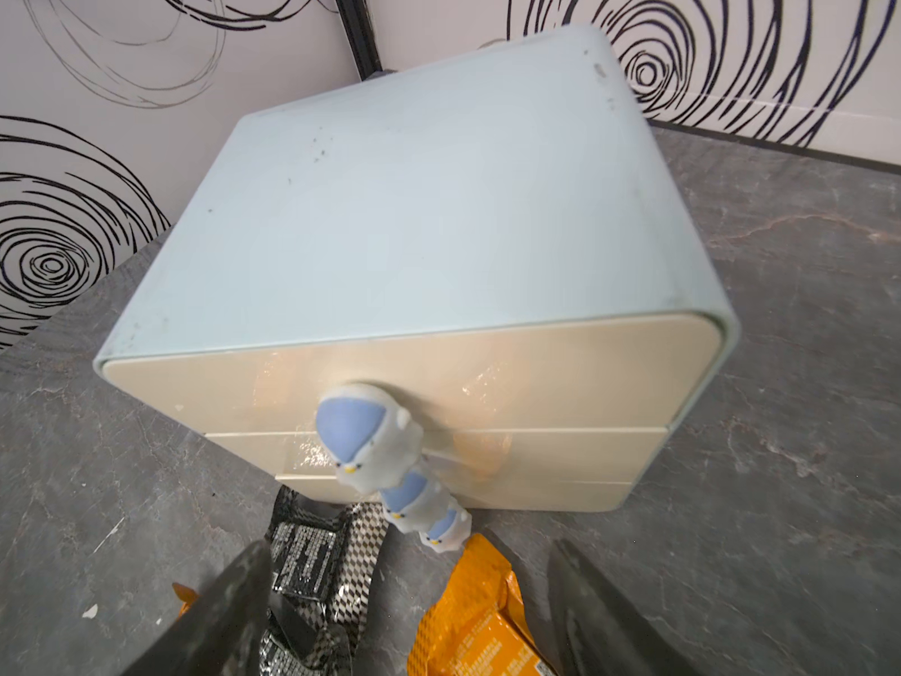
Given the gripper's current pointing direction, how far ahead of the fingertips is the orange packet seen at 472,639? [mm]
34 mm.
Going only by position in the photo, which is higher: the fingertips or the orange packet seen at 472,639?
In the photo, the fingertips appear higher than the orange packet seen at 472,639.
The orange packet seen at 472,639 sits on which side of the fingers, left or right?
Confirmed: right.
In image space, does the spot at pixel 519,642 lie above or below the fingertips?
The spot at pixel 519,642 appears below the fingertips in the image.
